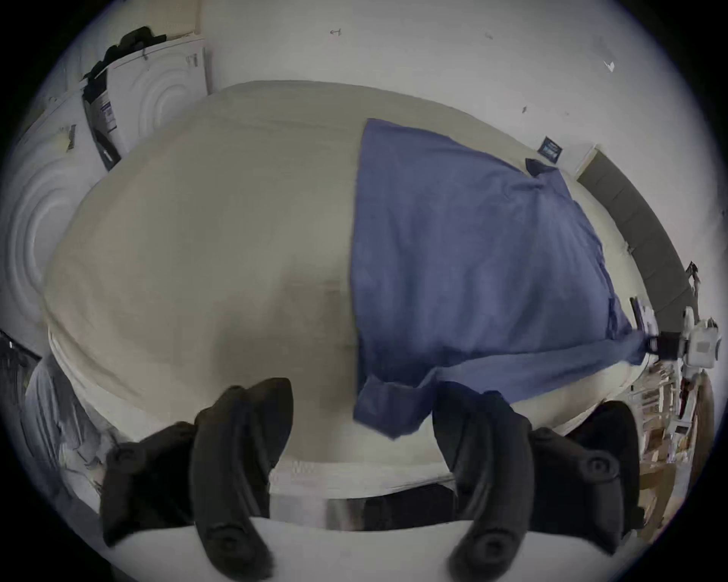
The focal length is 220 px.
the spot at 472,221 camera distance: 25 centimetres
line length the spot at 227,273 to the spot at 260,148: 21 centimetres
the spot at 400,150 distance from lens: 29 centimetres
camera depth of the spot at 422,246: 21 centimetres
